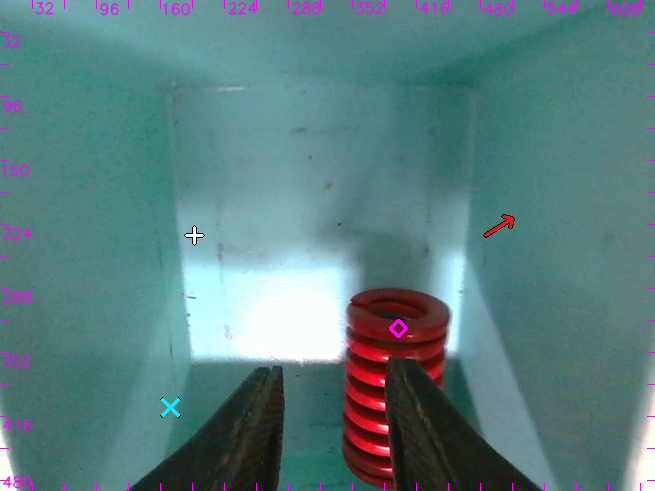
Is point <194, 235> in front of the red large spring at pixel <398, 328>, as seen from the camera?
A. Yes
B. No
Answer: B
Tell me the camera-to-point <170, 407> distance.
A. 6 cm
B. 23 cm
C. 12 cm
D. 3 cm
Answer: C
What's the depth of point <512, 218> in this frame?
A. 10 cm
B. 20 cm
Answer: A
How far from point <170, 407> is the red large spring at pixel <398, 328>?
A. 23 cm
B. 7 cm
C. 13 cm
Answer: B
